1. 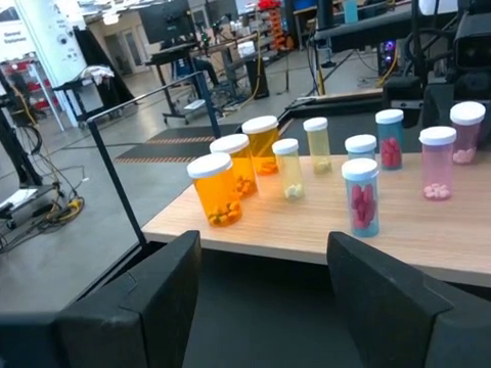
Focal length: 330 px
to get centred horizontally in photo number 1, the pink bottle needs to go left.
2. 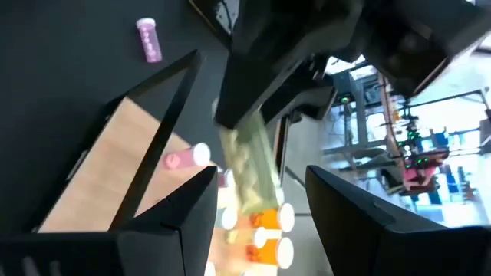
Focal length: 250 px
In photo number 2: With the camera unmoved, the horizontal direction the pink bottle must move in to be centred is right.
